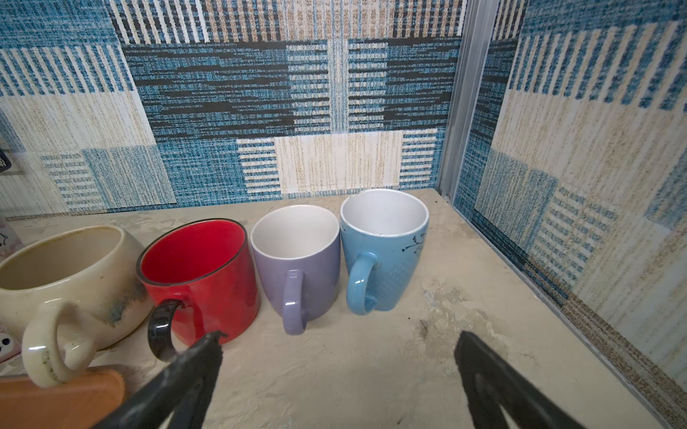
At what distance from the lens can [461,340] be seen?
0.093 m

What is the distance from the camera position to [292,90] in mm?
427

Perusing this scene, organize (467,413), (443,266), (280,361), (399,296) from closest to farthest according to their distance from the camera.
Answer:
(467,413) → (280,361) → (399,296) → (443,266)

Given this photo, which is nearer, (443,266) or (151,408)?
(151,408)

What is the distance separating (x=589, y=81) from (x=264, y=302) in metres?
0.412

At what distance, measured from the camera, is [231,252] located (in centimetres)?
25.8

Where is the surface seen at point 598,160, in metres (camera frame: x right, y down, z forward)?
(0.271, -0.050, 0.252)

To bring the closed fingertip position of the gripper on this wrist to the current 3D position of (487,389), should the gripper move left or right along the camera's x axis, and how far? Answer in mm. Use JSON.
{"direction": "right", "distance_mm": 49}

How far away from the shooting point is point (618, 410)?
182mm

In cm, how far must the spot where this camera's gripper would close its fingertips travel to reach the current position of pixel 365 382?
13.7

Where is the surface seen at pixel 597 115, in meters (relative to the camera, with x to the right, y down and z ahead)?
(0.267, -0.093, 0.249)

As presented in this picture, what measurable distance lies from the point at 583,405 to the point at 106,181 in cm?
71.2

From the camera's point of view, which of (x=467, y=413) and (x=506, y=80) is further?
(x=506, y=80)

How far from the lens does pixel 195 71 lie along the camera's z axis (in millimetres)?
398

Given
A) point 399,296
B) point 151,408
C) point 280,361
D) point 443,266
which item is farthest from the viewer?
point 443,266

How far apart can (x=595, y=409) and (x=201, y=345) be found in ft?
0.918

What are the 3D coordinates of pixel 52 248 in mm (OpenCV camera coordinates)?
(-267, 32, 224)

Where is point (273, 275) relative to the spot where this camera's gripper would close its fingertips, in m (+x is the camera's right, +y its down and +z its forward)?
(-0.055, 0.001, 0.112)

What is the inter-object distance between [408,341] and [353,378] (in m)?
0.061

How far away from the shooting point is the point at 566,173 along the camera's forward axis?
285mm

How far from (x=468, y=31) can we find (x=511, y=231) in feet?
1.033

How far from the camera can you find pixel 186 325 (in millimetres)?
200

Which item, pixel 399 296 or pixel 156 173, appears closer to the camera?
pixel 399 296

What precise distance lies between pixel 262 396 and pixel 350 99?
424 millimetres

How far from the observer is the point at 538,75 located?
1.015 feet

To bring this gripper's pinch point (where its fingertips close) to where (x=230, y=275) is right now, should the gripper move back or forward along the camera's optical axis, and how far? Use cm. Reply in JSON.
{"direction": "forward", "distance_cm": 10.6}

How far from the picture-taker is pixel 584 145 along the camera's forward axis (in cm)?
26.4
